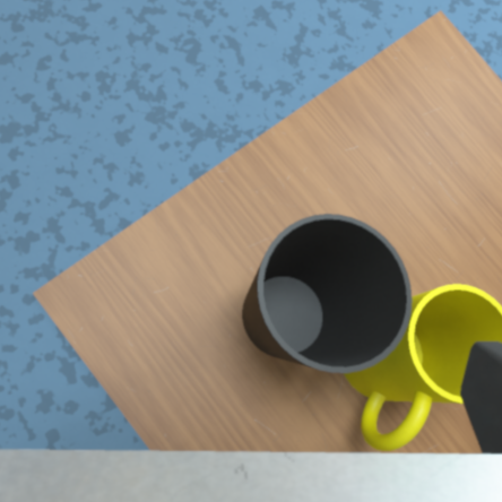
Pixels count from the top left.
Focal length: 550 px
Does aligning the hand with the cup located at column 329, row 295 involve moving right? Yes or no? yes
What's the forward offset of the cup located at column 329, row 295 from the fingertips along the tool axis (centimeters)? 24.3cm
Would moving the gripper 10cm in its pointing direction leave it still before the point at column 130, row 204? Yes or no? yes
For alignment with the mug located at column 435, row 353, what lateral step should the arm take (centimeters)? 15.3cm right
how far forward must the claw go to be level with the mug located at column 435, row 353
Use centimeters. 22.7cm
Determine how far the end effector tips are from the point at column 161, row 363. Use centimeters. 26.9cm
